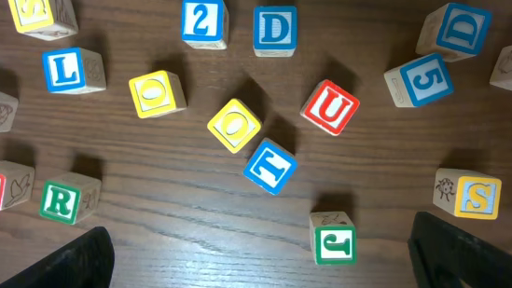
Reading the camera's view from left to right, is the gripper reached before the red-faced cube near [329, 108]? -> yes
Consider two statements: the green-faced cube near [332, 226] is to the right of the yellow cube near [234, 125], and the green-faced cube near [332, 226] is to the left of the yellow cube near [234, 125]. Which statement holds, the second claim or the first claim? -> the first claim
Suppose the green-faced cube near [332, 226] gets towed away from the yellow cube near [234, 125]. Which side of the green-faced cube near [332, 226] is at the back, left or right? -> left
